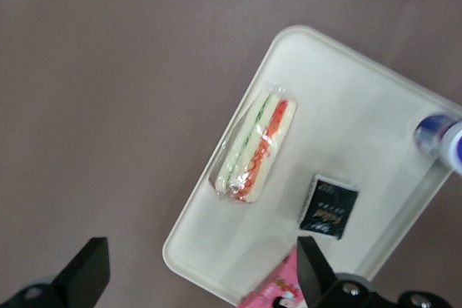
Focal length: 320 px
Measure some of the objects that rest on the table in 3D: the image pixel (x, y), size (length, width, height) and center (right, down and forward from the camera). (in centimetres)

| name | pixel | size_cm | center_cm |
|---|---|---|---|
| clear plastic package | [240, 168] | [11.2, 5.7, 10.8] | [2.8, -1.8, 36.4] |

